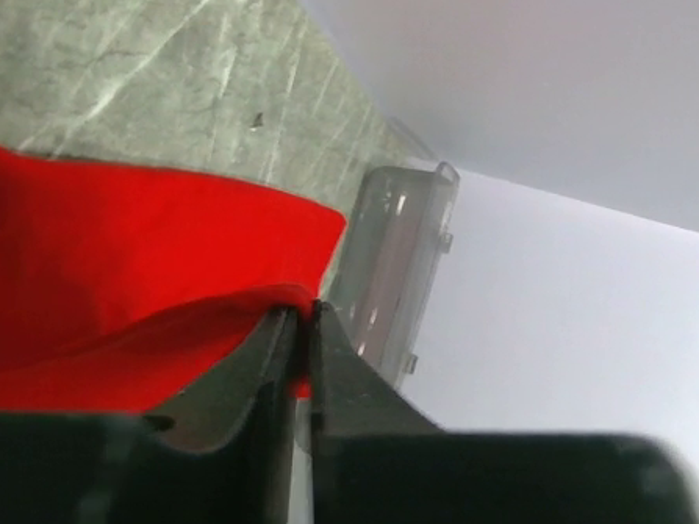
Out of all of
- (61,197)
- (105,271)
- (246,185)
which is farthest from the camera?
(246,185)

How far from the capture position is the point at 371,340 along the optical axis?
96.4 centimetres

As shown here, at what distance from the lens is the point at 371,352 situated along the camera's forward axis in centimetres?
97.8

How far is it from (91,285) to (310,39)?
0.271 metres

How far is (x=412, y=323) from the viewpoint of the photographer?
99.2 cm

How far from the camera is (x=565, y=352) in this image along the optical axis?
96.8 centimetres

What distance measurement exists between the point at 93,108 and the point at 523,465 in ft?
0.866

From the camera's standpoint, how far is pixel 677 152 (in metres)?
0.540

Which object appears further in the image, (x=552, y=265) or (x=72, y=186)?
(x=552, y=265)

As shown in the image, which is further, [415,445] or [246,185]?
[246,185]

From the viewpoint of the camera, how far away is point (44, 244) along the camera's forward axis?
9.35 inches

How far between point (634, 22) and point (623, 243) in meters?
0.690

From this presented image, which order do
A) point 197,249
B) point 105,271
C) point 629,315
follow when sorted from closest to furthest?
1. point 105,271
2. point 197,249
3. point 629,315

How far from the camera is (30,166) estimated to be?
0.217 m

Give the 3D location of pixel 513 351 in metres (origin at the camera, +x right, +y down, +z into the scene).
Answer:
(0.261, 0.141, 0.988)

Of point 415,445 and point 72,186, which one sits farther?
point 72,186

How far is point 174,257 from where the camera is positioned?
344 mm

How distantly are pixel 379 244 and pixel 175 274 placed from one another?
1.686 ft

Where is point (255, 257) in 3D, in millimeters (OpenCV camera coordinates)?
(-71, -4, 461)

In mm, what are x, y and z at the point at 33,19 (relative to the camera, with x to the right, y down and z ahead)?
(-113, -87, 211)

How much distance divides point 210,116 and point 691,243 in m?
0.822

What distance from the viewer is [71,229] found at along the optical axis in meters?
0.251

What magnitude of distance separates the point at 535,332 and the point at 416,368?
19.9 centimetres
